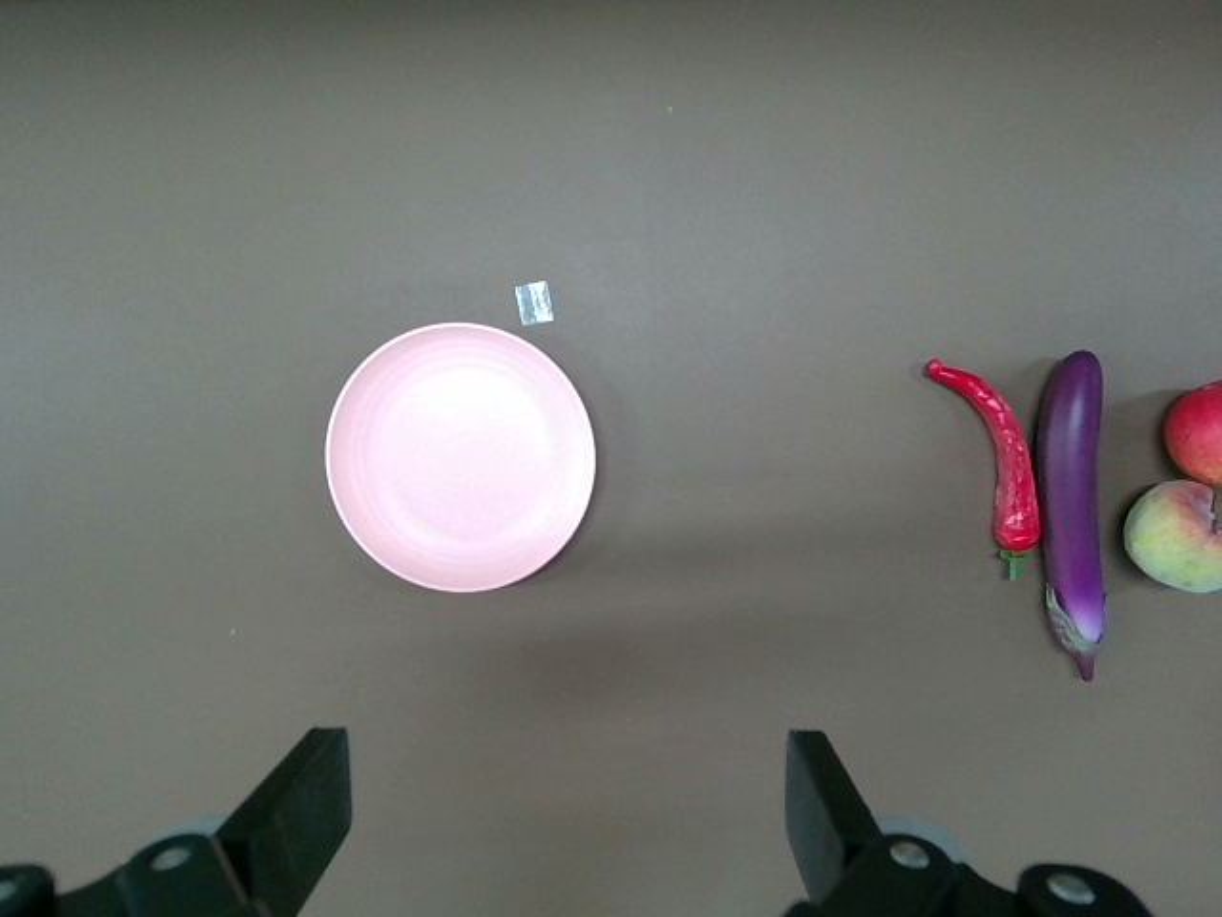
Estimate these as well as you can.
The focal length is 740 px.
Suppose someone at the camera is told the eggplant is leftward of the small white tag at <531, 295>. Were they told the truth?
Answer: no
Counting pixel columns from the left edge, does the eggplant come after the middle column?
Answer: yes
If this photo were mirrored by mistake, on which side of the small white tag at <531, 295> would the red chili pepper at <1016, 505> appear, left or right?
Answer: left
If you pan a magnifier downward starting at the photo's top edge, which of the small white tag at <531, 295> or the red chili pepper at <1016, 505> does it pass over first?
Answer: the small white tag
